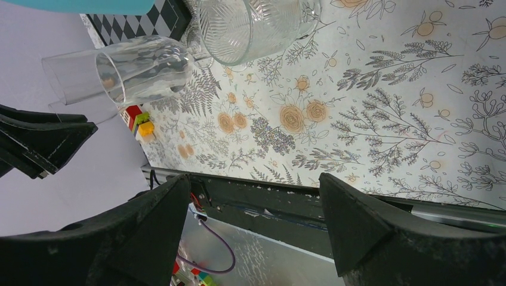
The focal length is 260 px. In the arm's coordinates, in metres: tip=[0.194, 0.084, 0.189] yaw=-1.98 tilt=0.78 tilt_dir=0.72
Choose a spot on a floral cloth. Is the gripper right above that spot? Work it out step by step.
Floral cloth: pixel (371, 106)
Going straight down, the gripper lands at: (374, 90)
Offset right in the picture ≈ 0.001 m
Offset up in the picture ≈ -0.018 m
Picture right, in the arm's axes = (cos(yaw), sin(yaw)) = (cos(-1.98), sin(-1.98)) = (-0.398, -0.917)
Picture up, in the arm's axes = (-sin(yaw), cos(yaw)) = (0.917, -0.398)
Move = offset right * picture right + offset up * picture up = 0.001 * (-0.398, -0.917) + (-0.018) * (0.917, -0.398) = (-0.017, 0.006) m
Target = tip + move = (0.194, 0.084) + (-0.017, 0.006) = (0.177, 0.090) m
Length of the move = sqrt((-0.017)^2 + 0.006^2) = 0.018 m
Lined up (within 0.02 m)? 0.018 < 0.02, so yes
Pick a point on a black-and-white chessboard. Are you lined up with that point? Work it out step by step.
Black-and-white chessboard: pixel (166, 21)
Going straight down, the gripper lands at: (374, 90)
Offset right in the picture ≈ -0.337 m
Offset up in the picture ≈ 0.043 m
Picture right, in the arm's axes = (cos(yaw), sin(yaw)) = (cos(-1.98), sin(-1.98)) = (-0.398, -0.917)
Picture up, in the arm's axes = (-sin(yaw), cos(yaw)) = (0.917, -0.398)
Move = offset right * picture right + offset up * picture up = -0.337 * (-0.398, -0.917) + 0.043 * (0.917, -0.398) = (0.174, 0.292) m
Target = tip + move = (0.194, 0.084) + (0.174, 0.292) = (0.368, 0.376) m
Length of the move = sqrt(0.174^2 + 0.292^2) = 0.340 m
Lined up (within 0.02 m)? 0.340 >= 0.02, so no
